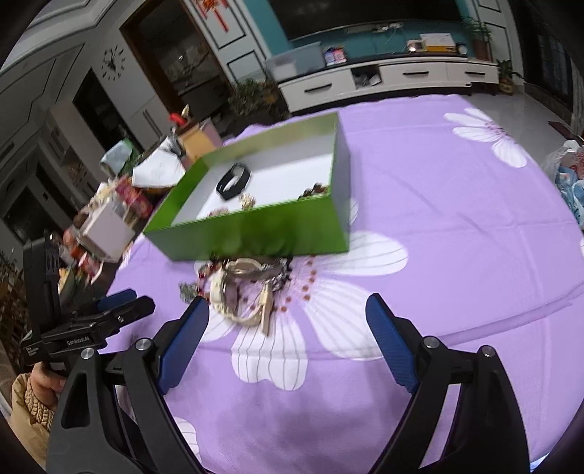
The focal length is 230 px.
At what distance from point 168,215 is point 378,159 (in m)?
0.338

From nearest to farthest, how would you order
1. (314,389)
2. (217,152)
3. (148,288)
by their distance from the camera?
(314,389), (148,288), (217,152)

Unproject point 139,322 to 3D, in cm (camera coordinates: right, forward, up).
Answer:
(-22.7, 26.8, -12.9)

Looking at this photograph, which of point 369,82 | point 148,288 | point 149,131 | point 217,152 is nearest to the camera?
point 148,288

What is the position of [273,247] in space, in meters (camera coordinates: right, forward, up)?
(-0.016, 0.235, -0.010)

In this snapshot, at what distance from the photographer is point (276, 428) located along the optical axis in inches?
5.10

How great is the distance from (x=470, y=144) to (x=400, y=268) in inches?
10.15

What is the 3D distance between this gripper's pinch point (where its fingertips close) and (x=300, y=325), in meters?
0.072

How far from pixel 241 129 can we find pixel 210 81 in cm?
227.2

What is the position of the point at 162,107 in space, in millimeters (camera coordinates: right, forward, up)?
(-1515, 2048, 1568)

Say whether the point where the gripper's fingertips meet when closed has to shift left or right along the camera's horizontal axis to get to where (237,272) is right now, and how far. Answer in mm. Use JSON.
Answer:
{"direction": "left", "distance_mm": 49}

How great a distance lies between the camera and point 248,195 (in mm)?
335

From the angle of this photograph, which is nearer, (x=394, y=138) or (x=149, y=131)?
(x=394, y=138)

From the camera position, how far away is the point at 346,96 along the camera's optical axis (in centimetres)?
152.3

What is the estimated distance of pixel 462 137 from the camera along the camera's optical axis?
10.18 inches

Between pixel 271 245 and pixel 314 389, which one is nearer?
pixel 314 389

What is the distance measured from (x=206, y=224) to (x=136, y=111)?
3105 mm

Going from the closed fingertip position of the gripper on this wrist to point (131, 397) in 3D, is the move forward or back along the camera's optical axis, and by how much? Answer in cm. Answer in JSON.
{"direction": "back", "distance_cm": 8.7}

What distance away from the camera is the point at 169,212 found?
330 millimetres

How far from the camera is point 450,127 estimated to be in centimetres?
28.6

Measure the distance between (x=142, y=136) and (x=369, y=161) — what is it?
324.7 cm

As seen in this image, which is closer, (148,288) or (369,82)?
(148,288)

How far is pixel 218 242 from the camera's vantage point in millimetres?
249

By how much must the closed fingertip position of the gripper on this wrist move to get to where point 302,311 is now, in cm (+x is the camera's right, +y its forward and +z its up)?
(1.1, 6.7, -3.0)

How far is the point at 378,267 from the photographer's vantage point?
0.194m

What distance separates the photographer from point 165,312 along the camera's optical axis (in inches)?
10.25

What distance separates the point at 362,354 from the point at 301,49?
1913 mm
